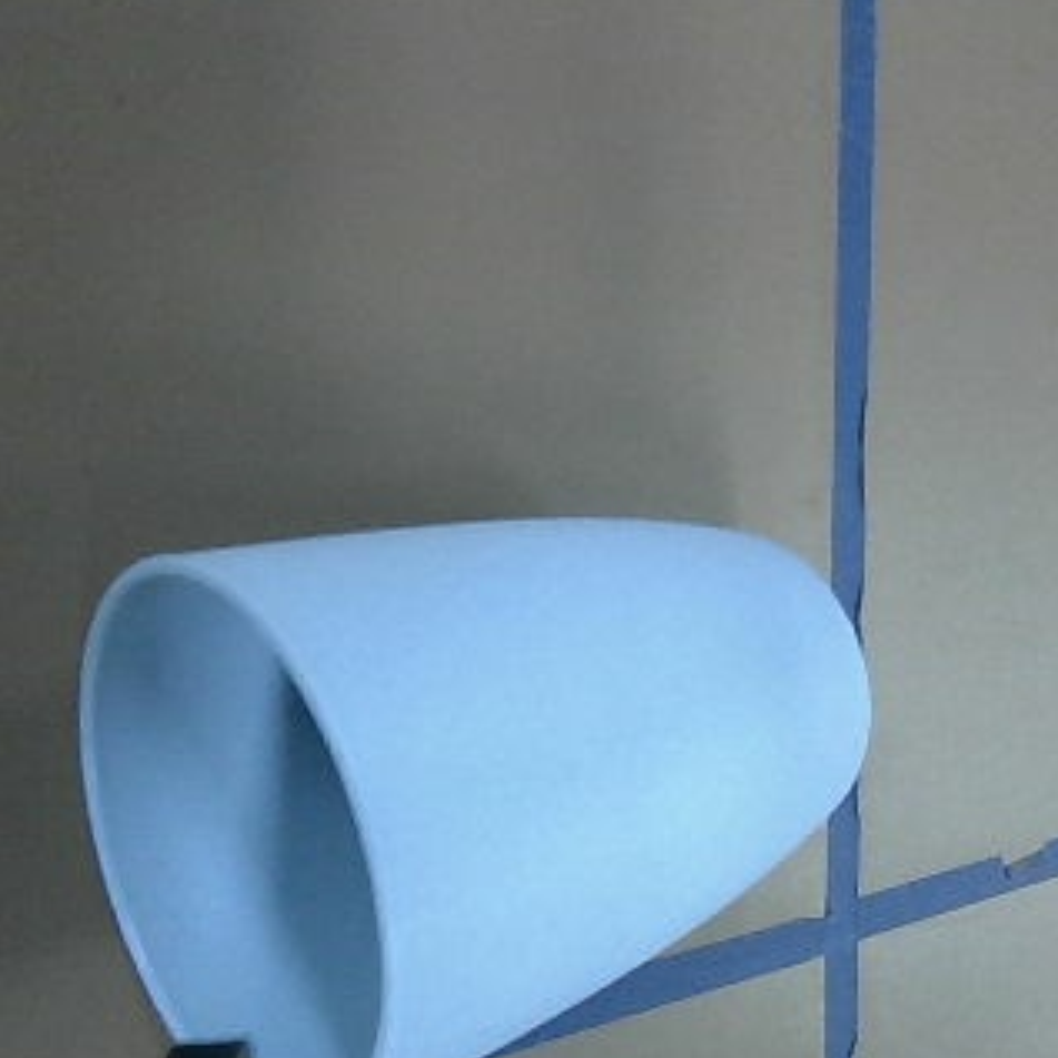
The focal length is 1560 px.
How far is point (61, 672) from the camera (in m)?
0.225
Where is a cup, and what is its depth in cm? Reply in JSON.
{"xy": [425, 782], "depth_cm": 18.2}
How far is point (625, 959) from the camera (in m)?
0.222
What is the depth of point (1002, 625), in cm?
35.4
